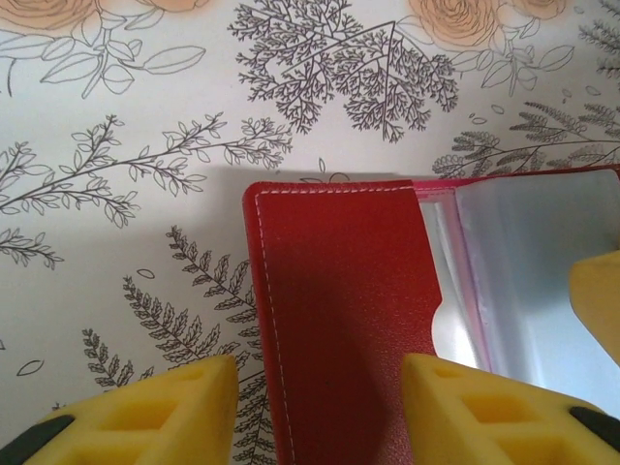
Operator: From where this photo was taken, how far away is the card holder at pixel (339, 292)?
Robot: That's 4.1 inches.
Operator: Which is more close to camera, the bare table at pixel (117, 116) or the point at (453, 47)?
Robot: The bare table at pixel (117, 116) sits closer.
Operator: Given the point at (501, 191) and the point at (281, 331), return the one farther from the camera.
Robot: That's the point at (501, 191).
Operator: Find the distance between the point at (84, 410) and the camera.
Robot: It's about 2.6 inches away.
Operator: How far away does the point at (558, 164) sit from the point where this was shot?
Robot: It's 5.8 inches away.
